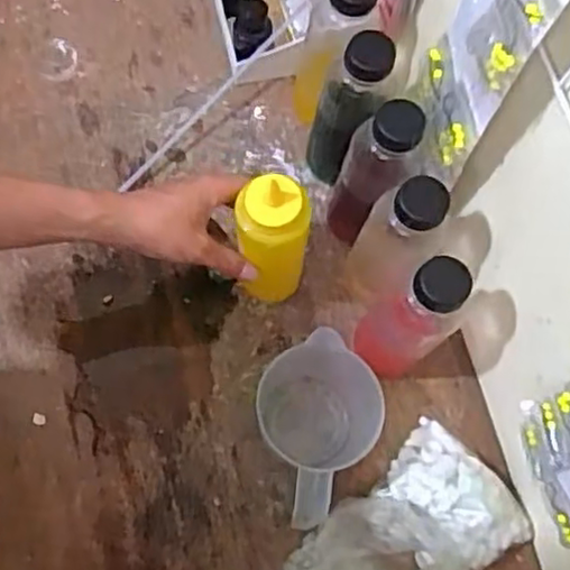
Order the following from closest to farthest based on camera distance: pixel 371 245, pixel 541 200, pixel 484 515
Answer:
pixel 541 200 < pixel 484 515 < pixel 371 245

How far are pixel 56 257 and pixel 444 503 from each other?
1.421 ft

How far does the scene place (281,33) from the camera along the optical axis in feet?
2.561

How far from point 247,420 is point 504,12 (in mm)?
403

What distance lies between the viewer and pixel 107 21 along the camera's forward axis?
2.692 ft

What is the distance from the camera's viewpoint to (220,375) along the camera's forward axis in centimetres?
69.9

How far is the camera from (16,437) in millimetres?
663

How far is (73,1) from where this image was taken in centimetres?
82.7

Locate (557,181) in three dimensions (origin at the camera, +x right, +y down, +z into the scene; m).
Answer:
(0.188, -0.072, 0.526)

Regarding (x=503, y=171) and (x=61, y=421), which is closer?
(x=503, y=171)

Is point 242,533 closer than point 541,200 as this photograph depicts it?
No

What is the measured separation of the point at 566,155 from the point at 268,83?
1.289 ft

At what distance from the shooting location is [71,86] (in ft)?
2.584

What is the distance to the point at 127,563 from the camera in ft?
2.099

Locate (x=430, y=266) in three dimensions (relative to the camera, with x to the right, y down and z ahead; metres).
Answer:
(0.108, -0.014, 0.561)

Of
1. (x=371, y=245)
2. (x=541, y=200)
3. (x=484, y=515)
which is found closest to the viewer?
(x=541, y=200)

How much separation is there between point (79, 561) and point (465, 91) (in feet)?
1.666

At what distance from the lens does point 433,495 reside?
64.9 centimetres

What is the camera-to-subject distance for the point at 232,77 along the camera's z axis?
2.555 feet

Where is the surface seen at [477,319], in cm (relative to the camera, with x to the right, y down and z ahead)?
(17.6, 3.2, 68.9)

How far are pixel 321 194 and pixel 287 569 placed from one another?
1.207ft

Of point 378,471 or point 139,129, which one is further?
point 139,129

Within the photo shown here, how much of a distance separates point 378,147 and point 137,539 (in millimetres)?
400
